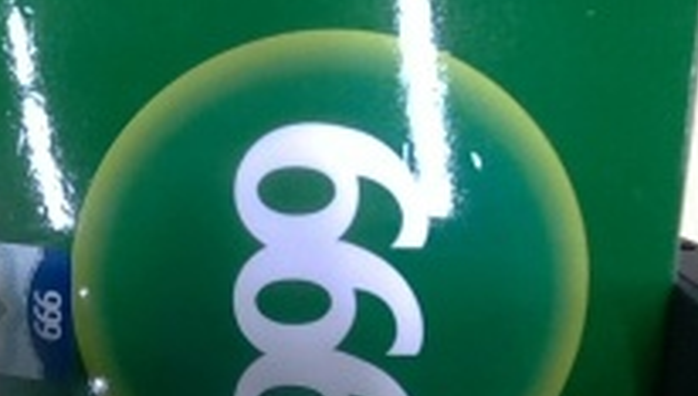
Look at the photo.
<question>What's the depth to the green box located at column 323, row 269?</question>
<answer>7.6 centimetres</answer>
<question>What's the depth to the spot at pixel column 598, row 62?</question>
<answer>7.7 centimetres</answer>
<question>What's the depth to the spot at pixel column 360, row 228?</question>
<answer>7.6 centimetres</answer>
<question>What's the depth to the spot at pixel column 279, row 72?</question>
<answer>7.3 centimetres</answer>
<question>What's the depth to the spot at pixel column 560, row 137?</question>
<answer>7.8 centimetres</answer>
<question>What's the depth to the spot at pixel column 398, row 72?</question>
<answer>7.4 centimetres</answer>
